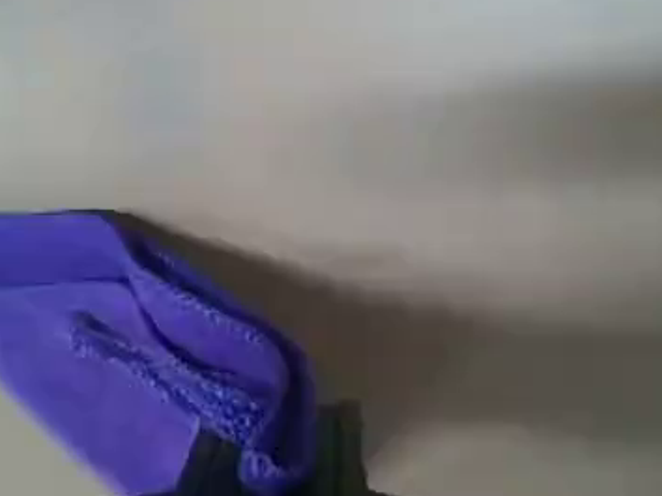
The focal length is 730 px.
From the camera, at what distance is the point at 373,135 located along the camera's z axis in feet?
0.728

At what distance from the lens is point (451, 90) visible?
209 mm

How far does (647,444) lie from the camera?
218 mm

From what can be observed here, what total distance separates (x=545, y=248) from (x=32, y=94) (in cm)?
19.0

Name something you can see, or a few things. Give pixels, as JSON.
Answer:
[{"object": "purple towel", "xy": [83, 341]}]

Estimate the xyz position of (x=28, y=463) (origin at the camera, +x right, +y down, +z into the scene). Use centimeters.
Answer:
(-13.3, 9.5, 32.2)

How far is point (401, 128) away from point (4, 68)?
154 millimetres

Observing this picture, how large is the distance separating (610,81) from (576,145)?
19mm

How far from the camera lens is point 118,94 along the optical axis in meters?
0.251

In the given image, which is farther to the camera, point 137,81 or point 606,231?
point 137,81

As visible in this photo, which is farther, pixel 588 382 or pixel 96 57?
pixel 96 57

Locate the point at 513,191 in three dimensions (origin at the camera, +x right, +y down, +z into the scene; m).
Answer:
(0.053, -0.017, 0.211)

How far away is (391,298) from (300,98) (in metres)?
0.071

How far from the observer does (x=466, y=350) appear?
0.758 ft

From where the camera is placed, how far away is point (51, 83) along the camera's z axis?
0.854ft

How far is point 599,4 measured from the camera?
18.9 centimetres

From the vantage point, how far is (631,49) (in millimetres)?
189

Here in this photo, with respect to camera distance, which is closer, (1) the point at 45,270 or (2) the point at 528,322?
(2) the point at 528,322
